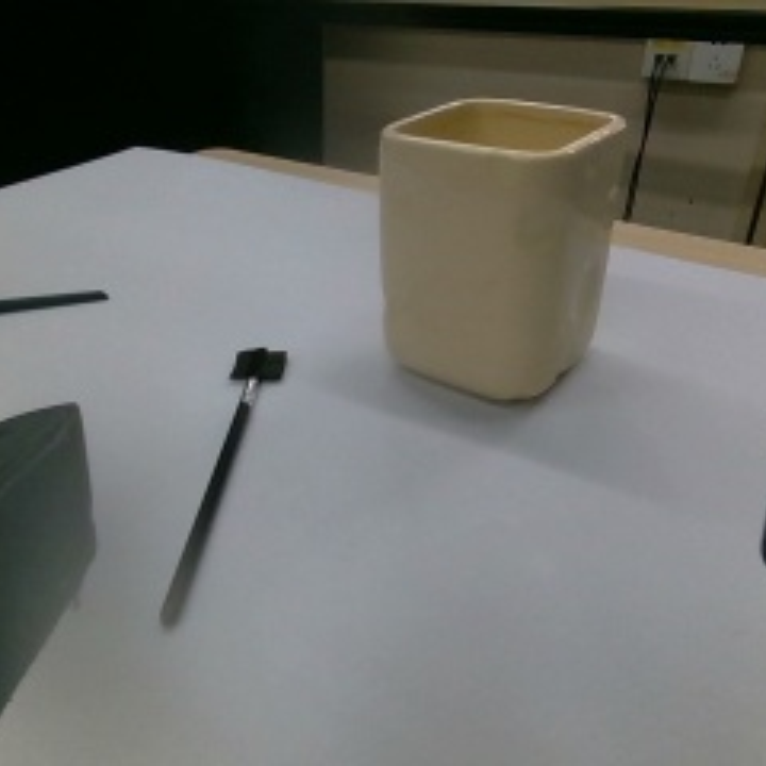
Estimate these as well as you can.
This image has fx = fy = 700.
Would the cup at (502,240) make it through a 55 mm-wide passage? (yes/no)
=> no
